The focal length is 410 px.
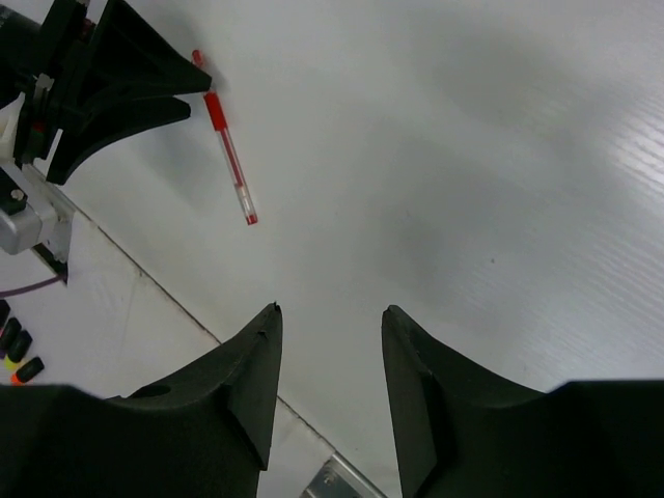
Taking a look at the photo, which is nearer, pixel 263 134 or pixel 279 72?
pixel 279 72

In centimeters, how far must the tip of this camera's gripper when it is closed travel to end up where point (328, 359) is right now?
21.8

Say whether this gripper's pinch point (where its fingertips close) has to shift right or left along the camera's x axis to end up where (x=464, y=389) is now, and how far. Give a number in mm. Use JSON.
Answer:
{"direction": "right", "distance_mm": 25}

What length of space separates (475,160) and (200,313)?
0.312 m

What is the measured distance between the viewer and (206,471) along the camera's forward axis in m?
0.062

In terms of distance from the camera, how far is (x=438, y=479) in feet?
0.235

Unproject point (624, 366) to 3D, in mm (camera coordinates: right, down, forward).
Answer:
(170, 67, 241)

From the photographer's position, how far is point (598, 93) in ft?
0.700

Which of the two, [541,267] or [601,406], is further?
[541,267]

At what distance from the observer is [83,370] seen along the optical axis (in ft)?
1.922

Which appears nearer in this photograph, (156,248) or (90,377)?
(156,248)

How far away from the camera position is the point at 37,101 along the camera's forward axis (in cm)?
21.9

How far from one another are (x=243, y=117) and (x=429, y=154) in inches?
6.26

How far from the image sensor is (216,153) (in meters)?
0.357

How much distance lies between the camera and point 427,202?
274mm

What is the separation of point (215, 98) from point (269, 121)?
57 mm

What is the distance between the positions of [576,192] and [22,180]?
30.4 cm

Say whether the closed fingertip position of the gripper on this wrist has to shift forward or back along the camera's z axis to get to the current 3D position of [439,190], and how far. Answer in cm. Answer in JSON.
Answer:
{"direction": "forward", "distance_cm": 12.0}

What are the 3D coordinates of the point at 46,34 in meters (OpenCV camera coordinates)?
(-0.164, -0.123, 0.226)

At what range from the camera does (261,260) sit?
0.363 meters

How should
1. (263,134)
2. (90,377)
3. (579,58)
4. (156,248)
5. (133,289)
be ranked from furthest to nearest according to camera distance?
1. (90,377)
2. (133,289)
3. (156,248)
4. (263,134)
5. (579,58)

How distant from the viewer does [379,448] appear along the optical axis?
35.3cm

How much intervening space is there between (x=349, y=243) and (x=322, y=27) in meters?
0.153

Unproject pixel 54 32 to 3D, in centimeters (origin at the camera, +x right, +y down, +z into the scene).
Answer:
(-16.1, -12.5, 22.9)

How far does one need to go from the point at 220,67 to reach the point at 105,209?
0.781 feet

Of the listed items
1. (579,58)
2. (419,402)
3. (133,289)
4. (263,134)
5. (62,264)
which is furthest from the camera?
(62,264)

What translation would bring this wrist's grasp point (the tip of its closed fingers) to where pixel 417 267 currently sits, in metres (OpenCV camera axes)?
(0.058, -0.012, 0.142)
